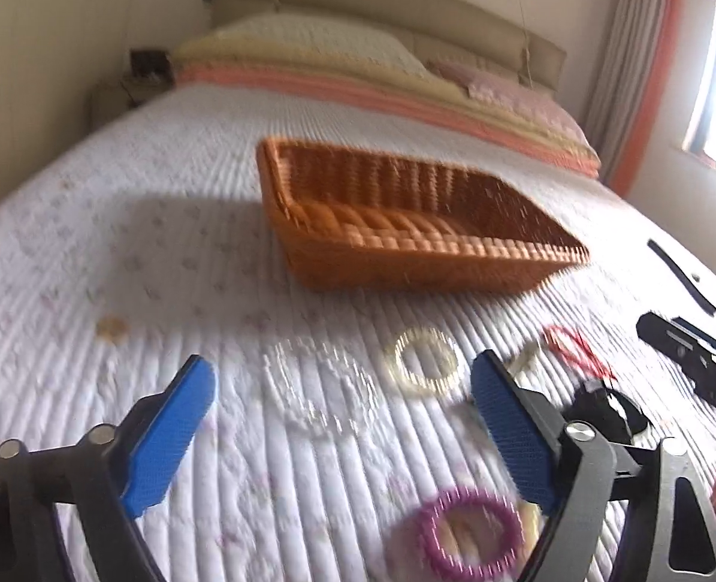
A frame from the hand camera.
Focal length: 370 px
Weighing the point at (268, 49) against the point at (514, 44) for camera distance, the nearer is the point at (268, 49).
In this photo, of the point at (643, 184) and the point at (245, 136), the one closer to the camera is the point at (245, 136).
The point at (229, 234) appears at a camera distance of eleven inches.
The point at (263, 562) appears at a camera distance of four inches.
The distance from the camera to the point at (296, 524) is five inches.
